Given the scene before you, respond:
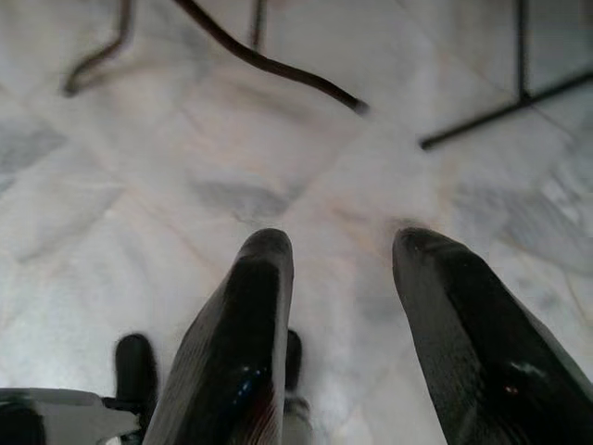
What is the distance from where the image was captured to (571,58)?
0.805 meters

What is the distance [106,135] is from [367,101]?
56.3 cm

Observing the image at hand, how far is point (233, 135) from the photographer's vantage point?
2.540 ft

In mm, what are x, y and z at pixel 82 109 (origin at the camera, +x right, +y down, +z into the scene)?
(-470, -244, 814)

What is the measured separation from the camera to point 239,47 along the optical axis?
2.080 feet

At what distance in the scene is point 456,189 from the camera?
0.707 m

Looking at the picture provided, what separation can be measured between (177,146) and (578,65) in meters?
0.876

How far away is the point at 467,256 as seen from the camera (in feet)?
0.292

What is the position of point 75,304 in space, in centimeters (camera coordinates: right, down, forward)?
(-40.8, 15.4, 68.6)

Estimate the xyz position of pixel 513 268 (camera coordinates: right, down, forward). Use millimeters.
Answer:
(384, 84, 656)

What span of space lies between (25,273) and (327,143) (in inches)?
25.14

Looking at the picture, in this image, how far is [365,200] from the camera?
706mm

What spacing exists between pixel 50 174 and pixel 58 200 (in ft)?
0.225

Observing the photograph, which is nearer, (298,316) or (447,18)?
(298,316)

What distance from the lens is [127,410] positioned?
0.502 meters

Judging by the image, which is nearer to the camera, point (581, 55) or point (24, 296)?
point (24, 296)

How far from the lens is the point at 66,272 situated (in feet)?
2.312

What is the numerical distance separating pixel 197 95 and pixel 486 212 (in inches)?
24.86

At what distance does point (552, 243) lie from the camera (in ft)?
2.179

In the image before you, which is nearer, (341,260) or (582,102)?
(341,260)

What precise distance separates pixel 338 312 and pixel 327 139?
0.345 metres
